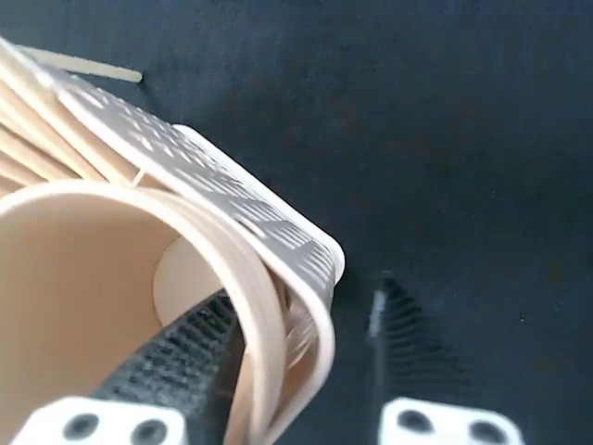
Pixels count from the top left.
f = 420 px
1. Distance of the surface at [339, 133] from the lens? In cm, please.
About 24.3 cm.
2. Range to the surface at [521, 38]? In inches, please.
About 8.9 in.
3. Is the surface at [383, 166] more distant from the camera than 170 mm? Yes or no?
Yes.
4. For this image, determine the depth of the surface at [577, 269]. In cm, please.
About 23.2 cm.
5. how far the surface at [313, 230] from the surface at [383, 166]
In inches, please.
About 2.1 in.
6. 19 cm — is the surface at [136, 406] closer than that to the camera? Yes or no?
Yes.
